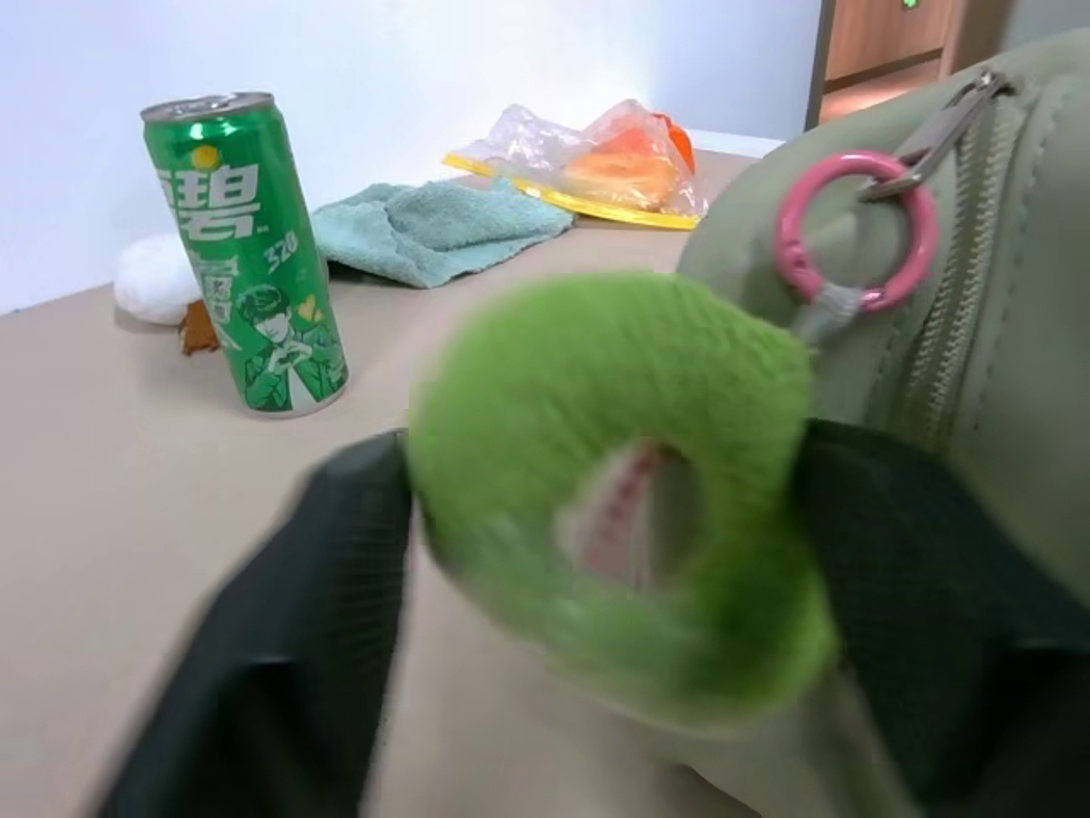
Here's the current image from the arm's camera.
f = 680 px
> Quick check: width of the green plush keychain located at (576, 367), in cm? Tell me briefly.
To fit around the green plush keychain located at (576, 367), the fingers should spread 5.1 cm.
